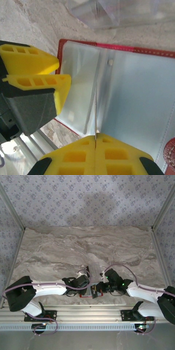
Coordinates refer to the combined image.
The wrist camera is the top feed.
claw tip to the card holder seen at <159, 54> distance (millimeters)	78
